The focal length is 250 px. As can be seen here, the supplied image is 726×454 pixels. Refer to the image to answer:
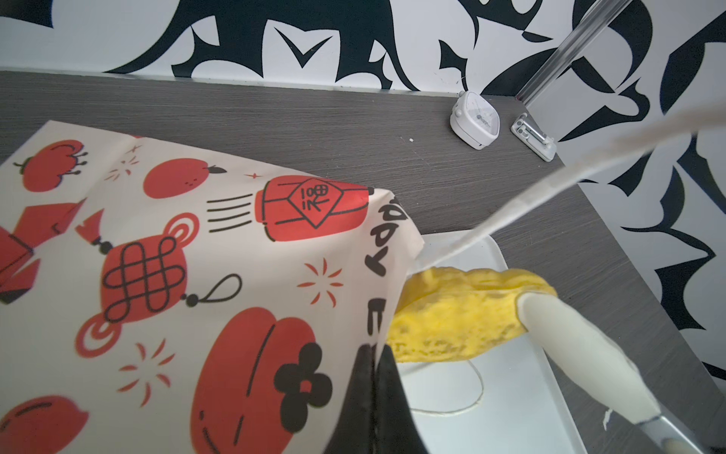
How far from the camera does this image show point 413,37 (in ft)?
1.463

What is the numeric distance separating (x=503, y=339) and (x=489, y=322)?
1.9 centimetres

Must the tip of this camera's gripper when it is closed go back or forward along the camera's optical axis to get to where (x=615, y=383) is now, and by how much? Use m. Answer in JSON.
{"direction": "forward", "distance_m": 0.063}

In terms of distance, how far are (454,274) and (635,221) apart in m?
0.603

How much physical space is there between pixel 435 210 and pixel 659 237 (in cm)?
49.9

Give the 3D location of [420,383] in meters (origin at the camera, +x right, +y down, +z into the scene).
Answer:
(0.052, 0.168, 0.272)

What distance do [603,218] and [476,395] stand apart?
0.548 meters

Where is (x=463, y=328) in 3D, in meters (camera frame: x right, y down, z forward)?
(0.068, 0.077, 0.187)

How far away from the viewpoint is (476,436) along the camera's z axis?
26.7cm

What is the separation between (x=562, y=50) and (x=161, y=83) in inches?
30.97

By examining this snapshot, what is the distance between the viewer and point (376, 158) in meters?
0.397

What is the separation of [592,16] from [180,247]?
2.661ft

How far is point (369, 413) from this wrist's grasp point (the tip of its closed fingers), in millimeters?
29

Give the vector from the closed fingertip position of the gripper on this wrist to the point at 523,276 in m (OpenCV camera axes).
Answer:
(0.113, -0.009, 0.093)

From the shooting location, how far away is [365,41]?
422 mm

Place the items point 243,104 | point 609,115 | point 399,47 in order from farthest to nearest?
point 609,115
point 399,47
point 243,104

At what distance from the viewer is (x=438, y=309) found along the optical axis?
186 millimetres

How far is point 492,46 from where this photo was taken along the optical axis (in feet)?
1.718

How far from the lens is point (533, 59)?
59.5 cm

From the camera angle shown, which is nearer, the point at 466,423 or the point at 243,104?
the point at 466,423

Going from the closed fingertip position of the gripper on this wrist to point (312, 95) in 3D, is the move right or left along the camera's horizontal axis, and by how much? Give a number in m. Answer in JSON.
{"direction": "left", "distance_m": 0.097}

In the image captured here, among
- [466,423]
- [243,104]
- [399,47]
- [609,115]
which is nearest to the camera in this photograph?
[466,423]

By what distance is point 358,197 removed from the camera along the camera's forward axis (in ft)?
0.574

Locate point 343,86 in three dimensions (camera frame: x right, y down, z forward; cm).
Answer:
(-5.5, -22.9, 47.5)

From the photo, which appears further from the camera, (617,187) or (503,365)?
(617,187)

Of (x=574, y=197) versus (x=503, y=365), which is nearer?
(x=503, y=365)

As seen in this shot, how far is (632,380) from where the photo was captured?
15.4cm
